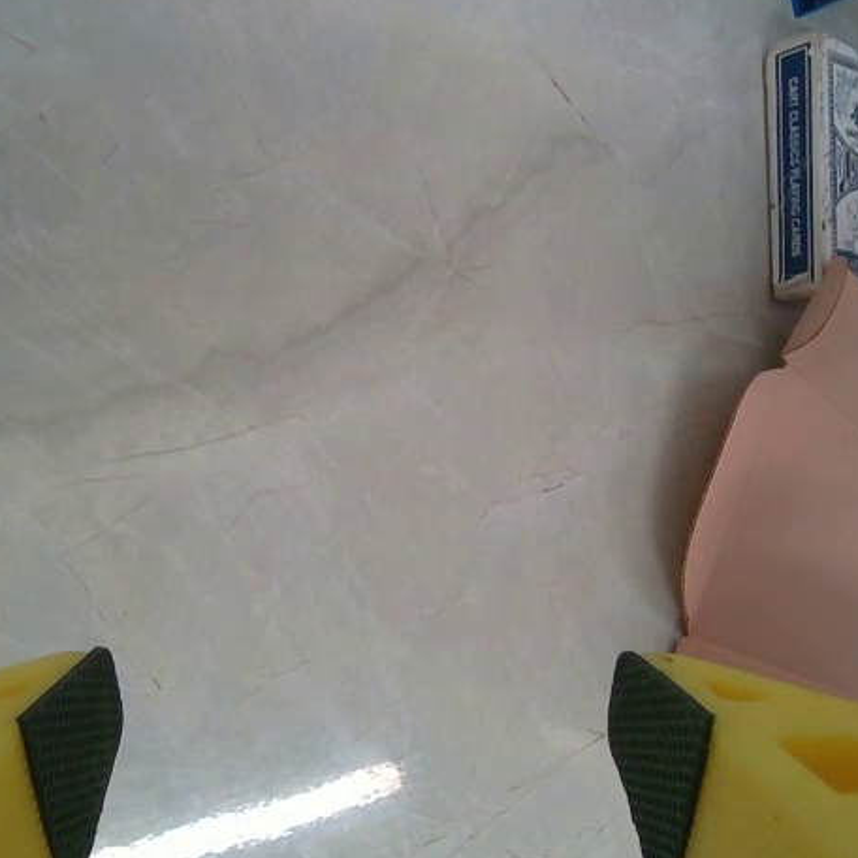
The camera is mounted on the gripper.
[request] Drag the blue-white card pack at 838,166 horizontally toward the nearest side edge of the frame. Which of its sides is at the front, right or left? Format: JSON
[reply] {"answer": "right"}
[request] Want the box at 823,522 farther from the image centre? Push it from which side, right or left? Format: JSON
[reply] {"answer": "left"}
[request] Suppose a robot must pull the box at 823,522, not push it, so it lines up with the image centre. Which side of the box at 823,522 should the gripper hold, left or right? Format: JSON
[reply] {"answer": "left"}
